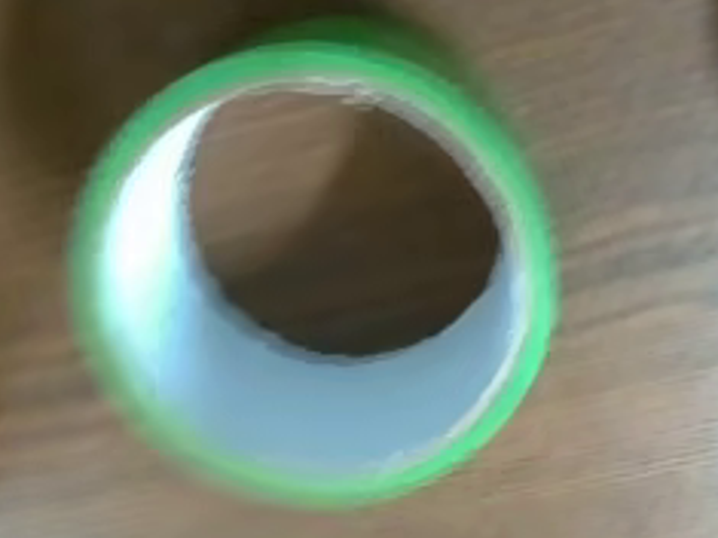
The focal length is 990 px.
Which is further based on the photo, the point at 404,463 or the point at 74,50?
the point at 74,50

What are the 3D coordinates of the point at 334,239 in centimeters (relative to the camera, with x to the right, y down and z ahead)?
(-0.6, -0.7, 23.4)

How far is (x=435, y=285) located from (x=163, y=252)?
64 mm

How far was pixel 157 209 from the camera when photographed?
0.21 metres

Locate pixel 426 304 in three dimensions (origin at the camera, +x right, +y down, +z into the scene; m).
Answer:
(0.016, 0.008, 0.237)

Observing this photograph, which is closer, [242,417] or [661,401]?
[242,417]

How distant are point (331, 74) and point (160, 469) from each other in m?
0.13

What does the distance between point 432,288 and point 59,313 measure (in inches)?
3.68

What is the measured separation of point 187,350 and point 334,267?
0.04m

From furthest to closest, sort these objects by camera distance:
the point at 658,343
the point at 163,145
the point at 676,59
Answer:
1. the point at 658,343
2. the point at 676,59
3. the point at 163,145

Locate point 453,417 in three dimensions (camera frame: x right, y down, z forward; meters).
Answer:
(0.019, 0.029, 0.197)

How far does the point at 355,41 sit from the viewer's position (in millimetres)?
217

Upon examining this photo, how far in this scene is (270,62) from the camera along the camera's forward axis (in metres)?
0.18

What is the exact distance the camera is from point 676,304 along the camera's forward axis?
0.23 meters

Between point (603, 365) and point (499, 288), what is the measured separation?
34 mm

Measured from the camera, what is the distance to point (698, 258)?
22.7 centimetres

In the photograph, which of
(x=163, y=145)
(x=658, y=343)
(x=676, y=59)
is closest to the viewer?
(x=163, y=145)

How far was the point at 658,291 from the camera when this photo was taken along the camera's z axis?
0.756ft

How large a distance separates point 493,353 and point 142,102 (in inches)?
3.87

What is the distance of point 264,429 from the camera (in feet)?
0.70

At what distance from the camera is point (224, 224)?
23.6cm

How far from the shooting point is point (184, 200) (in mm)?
234

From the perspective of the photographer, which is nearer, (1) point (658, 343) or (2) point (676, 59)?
(2) point (676, 59)
